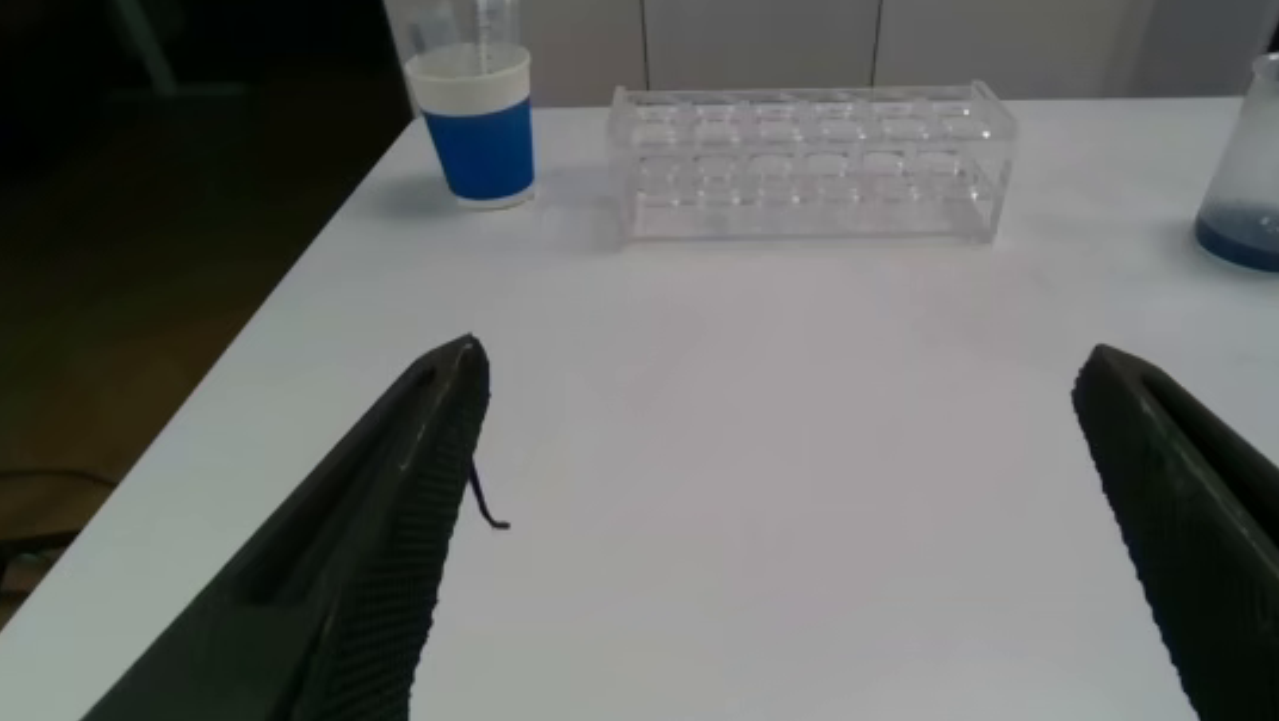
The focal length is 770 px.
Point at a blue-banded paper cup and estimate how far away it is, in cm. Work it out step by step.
Position in the image: (476, 106)
Edges: (466, 43), (474, 206)
Size in pixels = sqrt((474 - 466)**2 + (206 - 43)**2) = 163 px
Real size ~ 10.2 cm
Distance = focal length * real size / size in pixels = 770 * 10.2 / 163 = 48.2 cm
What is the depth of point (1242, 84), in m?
1.20
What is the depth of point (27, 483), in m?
1.38
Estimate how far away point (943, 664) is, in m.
0.27
